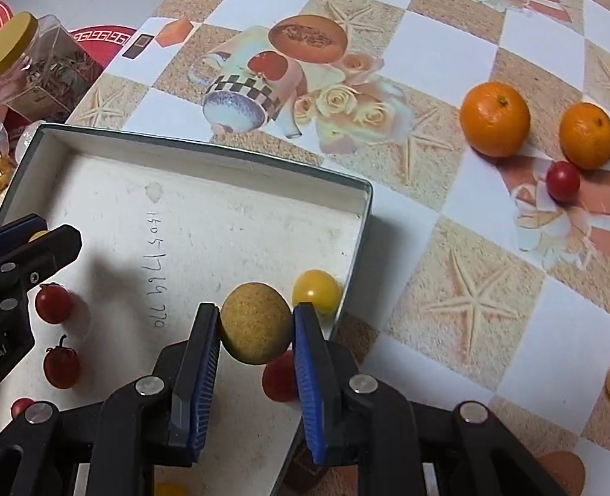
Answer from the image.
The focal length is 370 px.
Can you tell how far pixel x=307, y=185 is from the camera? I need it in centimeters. 16.5 cm
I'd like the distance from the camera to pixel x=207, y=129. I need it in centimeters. 20.5 cm
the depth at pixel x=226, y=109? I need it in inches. 8.1 in
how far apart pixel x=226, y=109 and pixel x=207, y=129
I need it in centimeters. 1.7 cm
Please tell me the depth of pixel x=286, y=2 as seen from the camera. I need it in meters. 0.221 m
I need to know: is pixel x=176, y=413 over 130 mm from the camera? no
